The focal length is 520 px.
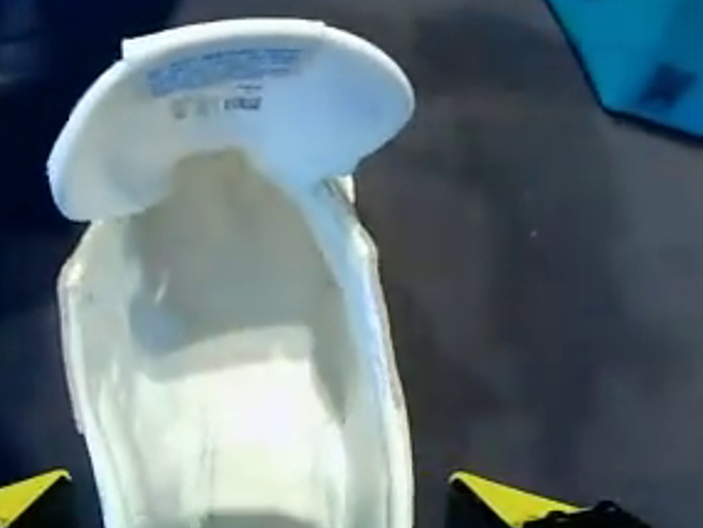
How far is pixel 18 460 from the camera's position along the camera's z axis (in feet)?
0.603

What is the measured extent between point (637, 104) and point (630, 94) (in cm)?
1.2

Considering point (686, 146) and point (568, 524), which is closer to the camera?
point (568, 524)

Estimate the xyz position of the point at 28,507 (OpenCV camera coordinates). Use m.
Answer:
(-0.059, 0.045, 0.075)

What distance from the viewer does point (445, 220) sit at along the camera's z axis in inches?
10.92

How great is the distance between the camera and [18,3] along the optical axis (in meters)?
0.331

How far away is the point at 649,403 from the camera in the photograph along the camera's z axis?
24.7cm

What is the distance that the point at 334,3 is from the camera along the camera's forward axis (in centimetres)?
36.1

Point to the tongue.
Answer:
[228, 94]

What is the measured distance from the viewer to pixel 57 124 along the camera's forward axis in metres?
0.273

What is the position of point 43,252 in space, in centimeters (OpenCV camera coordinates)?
(-15.6, -0.7, 23.2)

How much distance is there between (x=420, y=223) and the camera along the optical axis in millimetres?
274

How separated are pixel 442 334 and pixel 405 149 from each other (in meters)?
0.112

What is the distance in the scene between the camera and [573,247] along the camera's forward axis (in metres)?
0.285

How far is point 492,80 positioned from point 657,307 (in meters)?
0.186

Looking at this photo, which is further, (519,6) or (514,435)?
(519,6)

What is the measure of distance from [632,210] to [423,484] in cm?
22.5

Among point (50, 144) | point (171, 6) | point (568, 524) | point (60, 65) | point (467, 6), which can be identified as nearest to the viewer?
point (568, 524)
